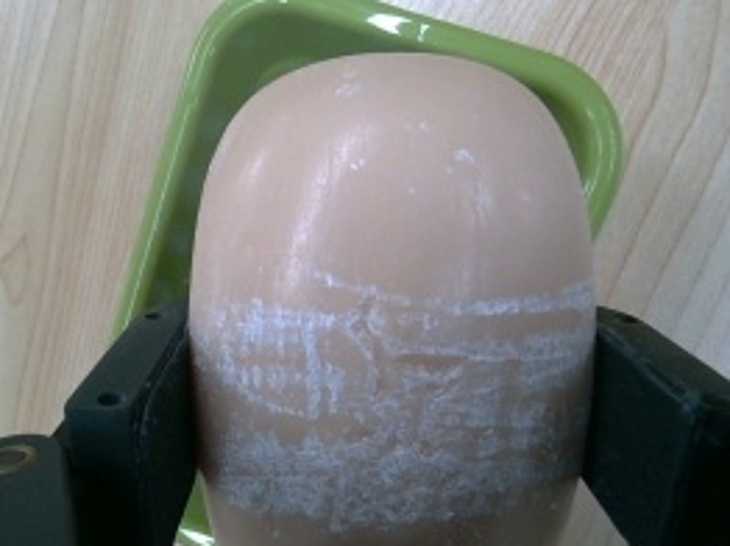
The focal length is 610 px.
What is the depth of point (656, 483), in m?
0.069
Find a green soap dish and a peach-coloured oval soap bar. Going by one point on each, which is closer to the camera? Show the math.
Green soap dish: at (266, 37), depth ≈ 12.4 cm
Peach-coloured oval soap bar: at (391, 296), depth ≈ 6.3 cm
Comparison: 6.3 < 12.4
Closer to the camera: peach-coloured oval soap bar
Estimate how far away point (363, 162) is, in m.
0.063
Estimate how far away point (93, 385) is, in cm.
7.0
